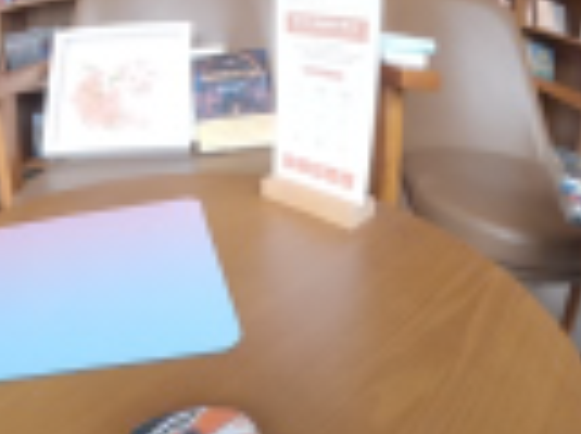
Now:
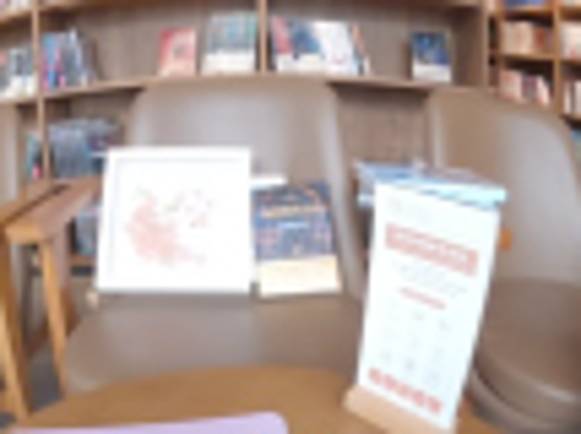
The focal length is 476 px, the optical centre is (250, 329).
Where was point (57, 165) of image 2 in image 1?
[11, 67]
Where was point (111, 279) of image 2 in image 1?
[57, 145]
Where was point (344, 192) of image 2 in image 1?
hidden
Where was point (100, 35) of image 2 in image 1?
out of view
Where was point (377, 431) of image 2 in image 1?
[293, 211]
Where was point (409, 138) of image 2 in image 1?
hidden
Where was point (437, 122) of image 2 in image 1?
out of view
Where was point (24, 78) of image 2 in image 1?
out of view
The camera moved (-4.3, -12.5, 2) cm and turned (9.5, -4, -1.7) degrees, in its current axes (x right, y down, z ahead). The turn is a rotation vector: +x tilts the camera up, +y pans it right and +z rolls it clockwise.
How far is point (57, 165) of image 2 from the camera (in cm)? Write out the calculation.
Same point in image 1: (11, 67)
Lens distortion: too large to triangulate
Depth by eye ~ 177.8 cm
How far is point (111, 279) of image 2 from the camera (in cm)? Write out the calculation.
Same point in image 1: (57, 145)
Lens distortion: too large to triangulate
Depth by eye ~ 86.3 cm
